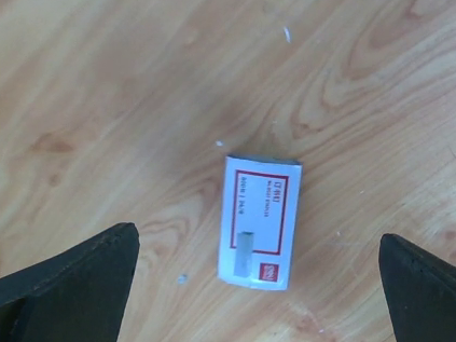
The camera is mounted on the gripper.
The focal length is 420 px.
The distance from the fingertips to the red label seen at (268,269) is 0.077 m.
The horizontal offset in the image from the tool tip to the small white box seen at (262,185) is 0.002 m right.
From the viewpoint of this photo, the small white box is 0.209 m away.
